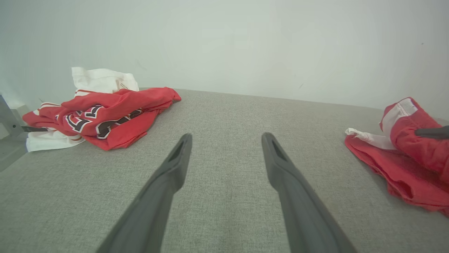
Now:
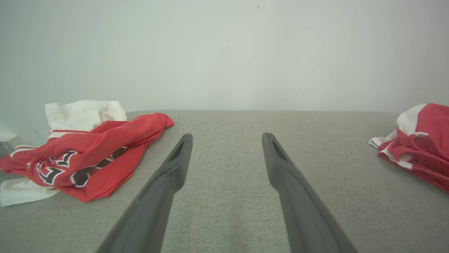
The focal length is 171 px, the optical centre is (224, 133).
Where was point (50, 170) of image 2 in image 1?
[79, 120]
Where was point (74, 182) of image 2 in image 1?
[98, 132]
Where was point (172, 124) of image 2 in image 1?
[180, 99]
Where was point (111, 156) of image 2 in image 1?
[128, 116]
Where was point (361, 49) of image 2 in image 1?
[358, 47]
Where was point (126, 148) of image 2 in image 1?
[141, 111]
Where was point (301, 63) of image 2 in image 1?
[301, 56]
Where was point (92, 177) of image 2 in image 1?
[112, 130]
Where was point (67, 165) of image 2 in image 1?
[94, 116]
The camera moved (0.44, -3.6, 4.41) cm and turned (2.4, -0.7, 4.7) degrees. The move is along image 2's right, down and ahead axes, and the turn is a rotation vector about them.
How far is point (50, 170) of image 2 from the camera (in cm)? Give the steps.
In image 1: (79, 120)
Lens distortion: too large to triangulate
Depth by eye ≈ 19.0 cm
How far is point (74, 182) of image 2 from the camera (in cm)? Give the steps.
In image 1: (98, 132)
Lens distortion: too large to triangulate
Depth by eye ≈ 20.2 cm
